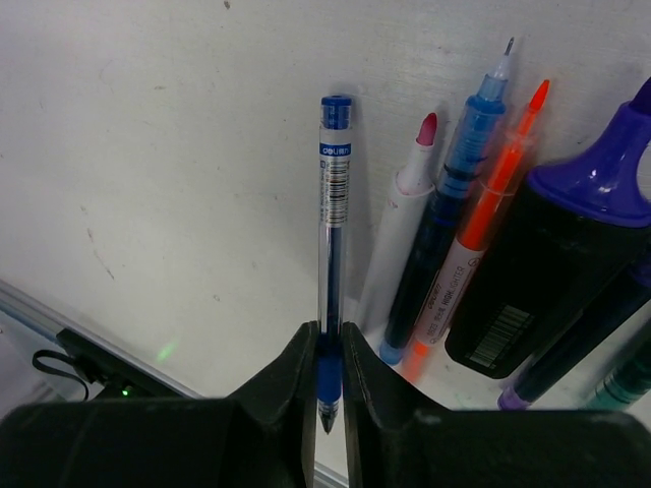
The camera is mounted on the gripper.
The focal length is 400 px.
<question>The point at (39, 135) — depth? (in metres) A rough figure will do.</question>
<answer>Maybe 0.20m.</answer>
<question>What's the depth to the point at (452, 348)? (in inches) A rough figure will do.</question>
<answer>5in from the camera.</answer>
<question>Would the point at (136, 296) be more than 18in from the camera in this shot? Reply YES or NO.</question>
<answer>NO</answer>
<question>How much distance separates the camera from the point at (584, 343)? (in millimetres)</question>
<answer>Somewhere near 115mm.</answer>
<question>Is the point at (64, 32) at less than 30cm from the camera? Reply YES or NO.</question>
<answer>YES</answer>
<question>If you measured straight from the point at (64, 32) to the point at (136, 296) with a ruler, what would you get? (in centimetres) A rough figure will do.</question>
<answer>Roughly 17cm in a straight line.</answer>
